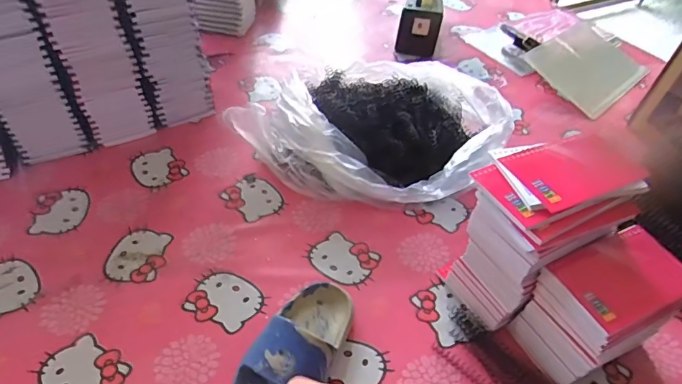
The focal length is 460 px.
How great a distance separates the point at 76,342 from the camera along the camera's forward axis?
474 millimetres

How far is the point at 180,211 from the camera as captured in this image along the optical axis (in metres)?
0.620

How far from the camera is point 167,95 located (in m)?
0.703

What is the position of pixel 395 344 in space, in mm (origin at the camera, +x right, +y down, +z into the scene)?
(60, 170, 514)

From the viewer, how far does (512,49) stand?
1.007 metres

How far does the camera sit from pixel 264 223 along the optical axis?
0.620m

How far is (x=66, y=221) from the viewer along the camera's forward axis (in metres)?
0.590

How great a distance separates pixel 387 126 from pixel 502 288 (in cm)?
26.6

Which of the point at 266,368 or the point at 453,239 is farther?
the point at 453,239

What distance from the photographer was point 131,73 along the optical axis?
644 millimetres

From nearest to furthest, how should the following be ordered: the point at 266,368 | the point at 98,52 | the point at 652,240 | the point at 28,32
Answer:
the point at 266,368
the point at 652,240
the point at 28,32
the point at 98,52

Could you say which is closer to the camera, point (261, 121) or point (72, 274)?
point (72, 274)

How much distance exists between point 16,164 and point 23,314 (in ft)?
0.809

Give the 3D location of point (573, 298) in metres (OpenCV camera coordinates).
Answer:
(0.214, 0.100, 0.442)

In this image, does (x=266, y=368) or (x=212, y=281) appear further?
(x=212, y=281)

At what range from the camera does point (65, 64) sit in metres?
0.587

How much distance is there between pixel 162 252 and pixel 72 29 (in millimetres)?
298

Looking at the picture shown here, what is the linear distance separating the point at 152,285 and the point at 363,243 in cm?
27.0

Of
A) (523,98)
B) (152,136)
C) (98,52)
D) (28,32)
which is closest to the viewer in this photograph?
(28,32)

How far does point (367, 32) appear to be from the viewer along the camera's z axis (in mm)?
1025

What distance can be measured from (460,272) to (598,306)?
149 mm

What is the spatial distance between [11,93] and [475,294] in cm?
62.7

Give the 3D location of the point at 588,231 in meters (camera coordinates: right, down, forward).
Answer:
(0.243, 0.041, 0.476)
